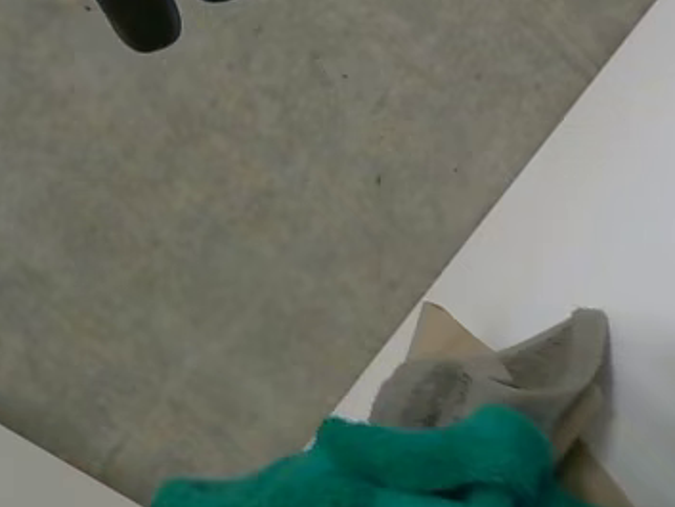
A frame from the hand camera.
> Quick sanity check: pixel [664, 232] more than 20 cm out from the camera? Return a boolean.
true
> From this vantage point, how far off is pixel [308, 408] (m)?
0.714 m
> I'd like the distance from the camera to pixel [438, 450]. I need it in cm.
29.1 cm
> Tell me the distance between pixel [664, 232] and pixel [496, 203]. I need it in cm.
29.4 cm
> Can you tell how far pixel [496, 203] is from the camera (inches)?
27.2 in
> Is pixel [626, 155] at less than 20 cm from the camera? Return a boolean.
false
